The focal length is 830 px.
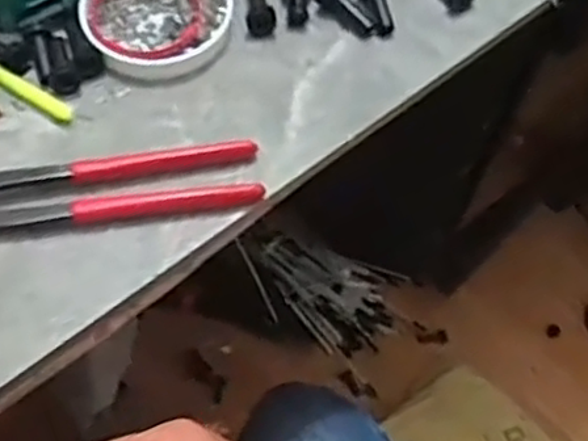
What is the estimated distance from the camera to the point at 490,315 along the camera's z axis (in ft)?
4.355

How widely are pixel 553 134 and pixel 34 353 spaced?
118.9 centimetres

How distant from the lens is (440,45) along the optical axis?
20.74 inches

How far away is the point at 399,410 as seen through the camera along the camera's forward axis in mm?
1223

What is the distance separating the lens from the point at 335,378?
125.7cm

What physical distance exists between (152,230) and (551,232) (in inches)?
42.40

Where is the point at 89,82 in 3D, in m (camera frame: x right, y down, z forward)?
(-0.122, -0.082, 0.492)

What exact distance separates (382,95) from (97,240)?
7.24 inches

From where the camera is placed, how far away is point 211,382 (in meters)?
1.250

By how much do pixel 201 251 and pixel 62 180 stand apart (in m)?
0.085

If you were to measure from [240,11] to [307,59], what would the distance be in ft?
0.174

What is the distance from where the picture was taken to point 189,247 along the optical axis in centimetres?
43.7

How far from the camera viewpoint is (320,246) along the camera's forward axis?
1.308m

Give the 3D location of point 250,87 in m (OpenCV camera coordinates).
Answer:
(-0.027, -0.078, 0.500)

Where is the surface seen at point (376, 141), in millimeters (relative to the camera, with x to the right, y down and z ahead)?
(112, -111, 1224)

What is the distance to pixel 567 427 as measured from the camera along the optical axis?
130.7cm

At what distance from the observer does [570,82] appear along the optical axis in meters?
1.363
